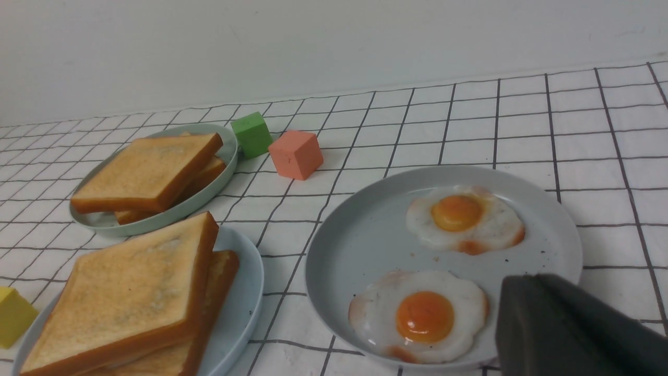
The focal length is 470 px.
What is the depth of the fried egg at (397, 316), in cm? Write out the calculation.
Real size ≈ 8.8 cm
Endpoints: (348, 316), (486, 316)
Size in the image = 486 - 348 = 138 px
Distance = focal length * real size / size in the image = 470 * 8.8 / 138 = 30.0 cm
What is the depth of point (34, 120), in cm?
79.5
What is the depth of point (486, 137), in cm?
45.2
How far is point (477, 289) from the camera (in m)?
0.305
